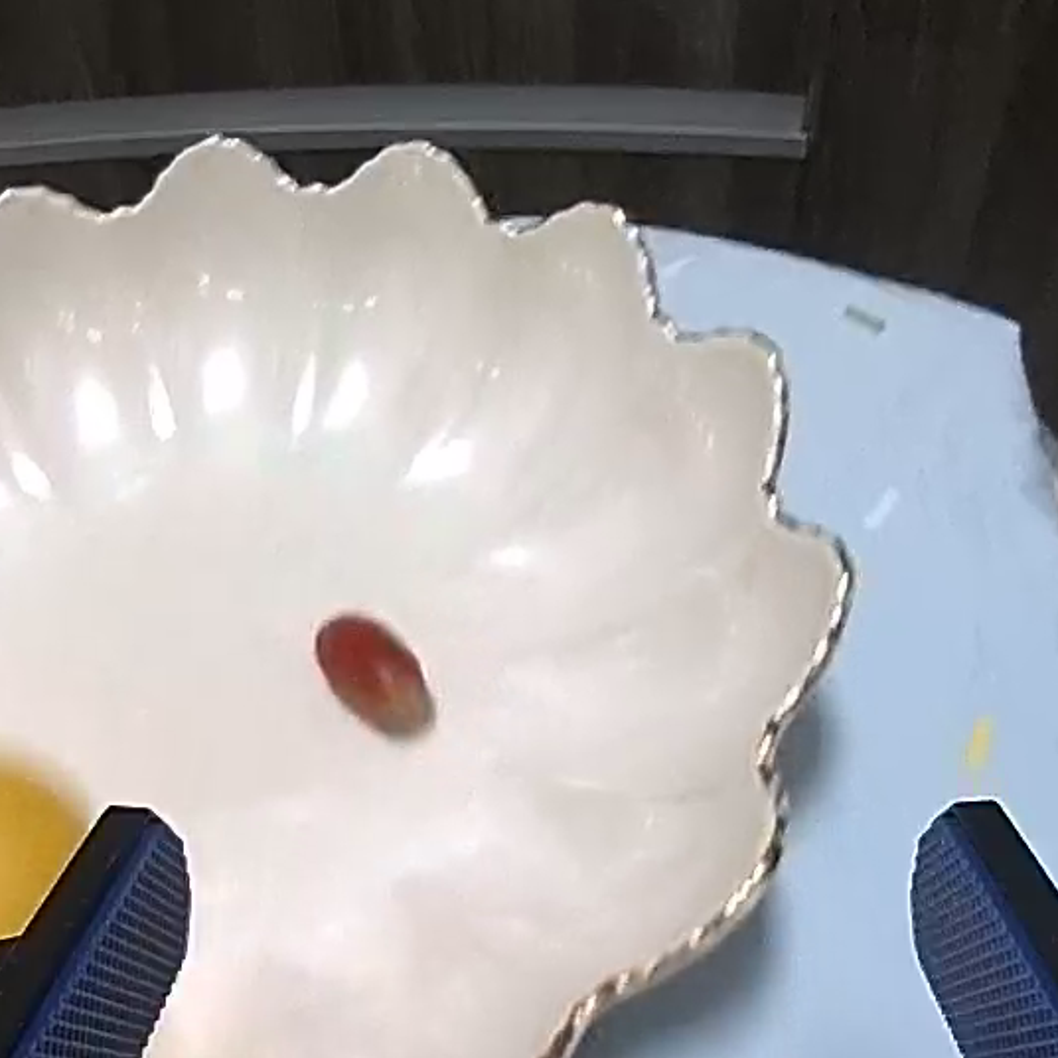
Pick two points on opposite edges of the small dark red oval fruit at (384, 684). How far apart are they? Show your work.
True size ≈ 3.4 cm
Edge pixels: (323, 623), (427, 727)
Size in the image = √((427 − 323)² + (727 − 623)²) = 147 px
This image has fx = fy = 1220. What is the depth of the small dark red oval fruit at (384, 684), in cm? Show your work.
Distance = focal length × true size / size in the image = 1220 × 3.4 / 147 = 28.2 cm
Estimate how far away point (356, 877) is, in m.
0.255
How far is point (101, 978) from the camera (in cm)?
9.1
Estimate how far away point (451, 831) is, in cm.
26.2
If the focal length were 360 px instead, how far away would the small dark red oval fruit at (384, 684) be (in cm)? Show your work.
Distance = focal length × true size / size in the image = 360 × 3.4 / 147 = 8.3 cm
